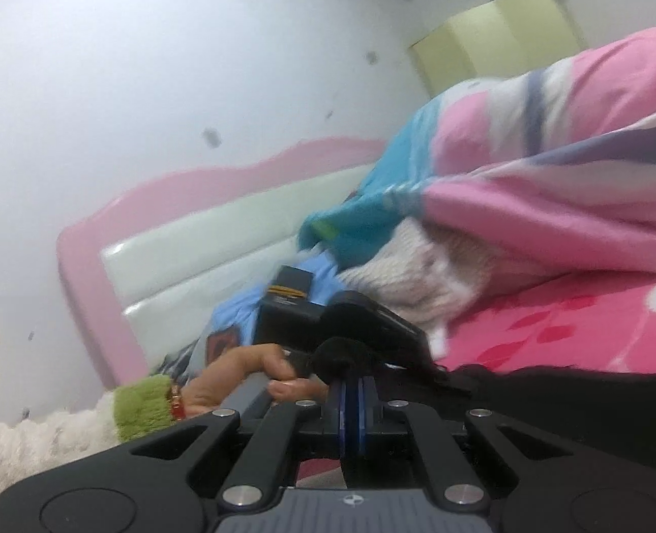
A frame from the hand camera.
Seen from the camera, point (619,264) lies at a depth of 36.7 cm.
Seen from the camera, point (476,438) lies at a depth of 7.3 cm.
Seen from the camera, point (274,204) lies at a depth of 122.0 cm.
Seen from the camera, point (192,362) lies at a depth of 59.7 cm.
Seen from the camera, point (313,97) lies at a depth of 150.1 cm.
Seen from the camera, point (522,148) lies at a depth of 45.4 cm.
From the viewpoint of this photo, point (477,240) is 52.9 cm away.
